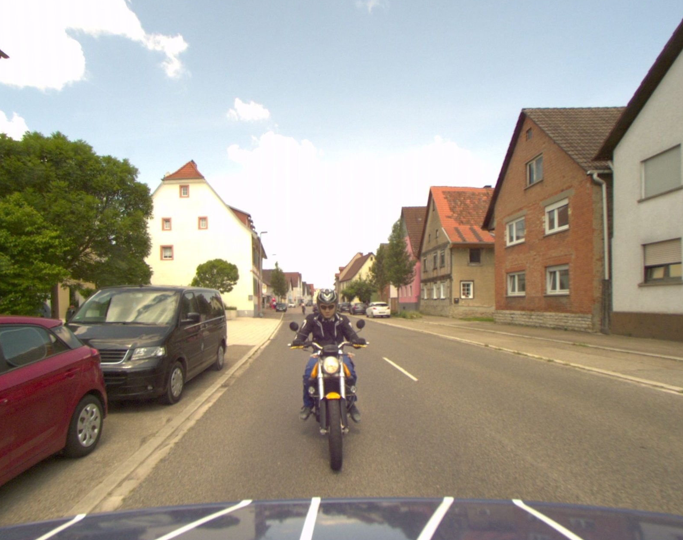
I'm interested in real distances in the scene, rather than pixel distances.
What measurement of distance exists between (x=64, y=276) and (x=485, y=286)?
28848mm

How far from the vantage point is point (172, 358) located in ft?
18.5

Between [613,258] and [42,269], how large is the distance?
18.4m

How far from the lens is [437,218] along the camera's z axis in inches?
1412

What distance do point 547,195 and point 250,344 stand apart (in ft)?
48.1

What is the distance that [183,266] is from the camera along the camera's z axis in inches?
1435

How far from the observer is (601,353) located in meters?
11.5

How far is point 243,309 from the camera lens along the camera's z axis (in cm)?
3648

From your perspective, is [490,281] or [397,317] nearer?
[490,281]

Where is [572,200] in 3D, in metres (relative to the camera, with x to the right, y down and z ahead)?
(9.28, -2.73, 16.79)

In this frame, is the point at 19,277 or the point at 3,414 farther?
the point at 19,277

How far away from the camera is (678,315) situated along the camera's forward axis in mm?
12013

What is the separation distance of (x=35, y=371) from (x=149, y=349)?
206 centimetres

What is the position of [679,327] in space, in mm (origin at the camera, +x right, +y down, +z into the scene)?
(9720, 1728, 11887)

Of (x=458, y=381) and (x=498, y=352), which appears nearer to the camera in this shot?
(x=458, y=381)

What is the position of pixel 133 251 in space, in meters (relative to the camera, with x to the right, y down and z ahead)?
(-6.37, -0.54, 11.63)

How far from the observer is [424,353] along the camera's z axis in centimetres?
1227

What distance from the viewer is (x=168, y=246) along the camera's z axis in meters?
36.6

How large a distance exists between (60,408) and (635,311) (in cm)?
1609

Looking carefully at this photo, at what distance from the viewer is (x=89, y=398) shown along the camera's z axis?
376 centimetres

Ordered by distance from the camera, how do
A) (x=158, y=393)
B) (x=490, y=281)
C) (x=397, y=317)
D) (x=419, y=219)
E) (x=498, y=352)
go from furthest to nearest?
(x=419, y=219) → (x=397, y=317) → (x=490, y=281) → (x=498, y=352) → (x=158, y=393)

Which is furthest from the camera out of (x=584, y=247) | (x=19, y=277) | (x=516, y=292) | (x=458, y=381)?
(x=516, y=292)

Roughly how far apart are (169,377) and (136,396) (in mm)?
741
